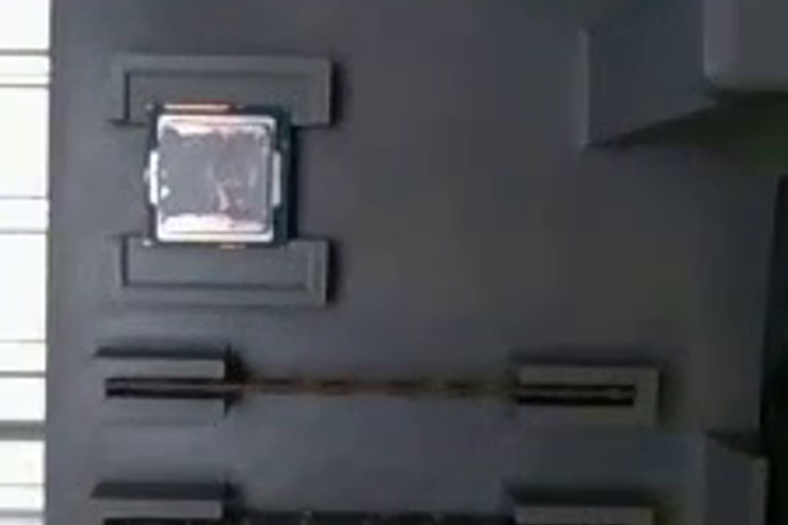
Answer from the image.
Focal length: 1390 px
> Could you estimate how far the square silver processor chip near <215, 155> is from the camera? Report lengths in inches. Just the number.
14.0
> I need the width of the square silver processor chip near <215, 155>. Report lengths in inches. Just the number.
1.4
